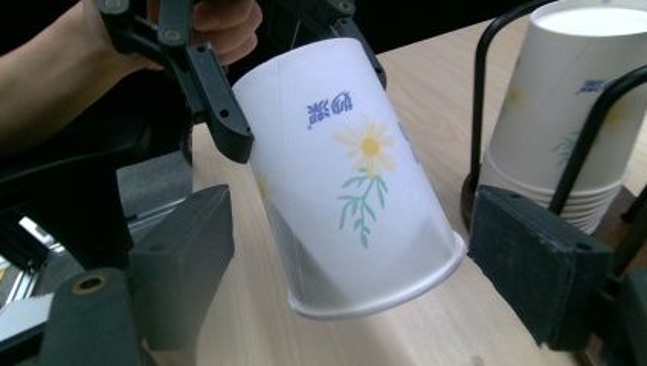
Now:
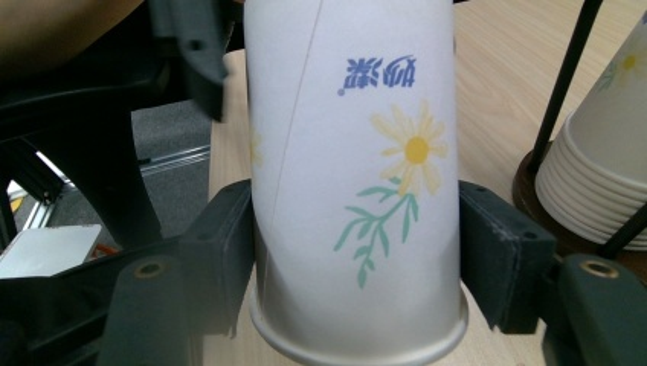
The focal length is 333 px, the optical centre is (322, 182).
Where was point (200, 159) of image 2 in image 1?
hidden
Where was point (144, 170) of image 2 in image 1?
[131, 226]
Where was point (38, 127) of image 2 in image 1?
[30, 196]
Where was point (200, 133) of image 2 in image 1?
[185, 184]
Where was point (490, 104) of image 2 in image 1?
[438, 133]
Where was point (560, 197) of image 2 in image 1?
hidden
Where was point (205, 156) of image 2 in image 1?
hidden
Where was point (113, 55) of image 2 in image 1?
[98, 124]
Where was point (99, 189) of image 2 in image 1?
[89, 249]
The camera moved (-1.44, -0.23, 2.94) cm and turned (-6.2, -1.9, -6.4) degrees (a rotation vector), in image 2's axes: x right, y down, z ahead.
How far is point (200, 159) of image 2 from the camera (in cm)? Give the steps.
Same point in image 1: hidden, so can't triangulate
Depth ≈ 133.8 cm
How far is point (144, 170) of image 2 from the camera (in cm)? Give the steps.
Same point in image 1: (131, 226)
Lens distortion: small
Without the rotation = (131, 226) rotated by (6.2, 1.9, 6.4) degrees = (145, 169)
Shift in x = 145 - 144 = 1 px, too small to triangulate
Depth ≈ 134.1 cm
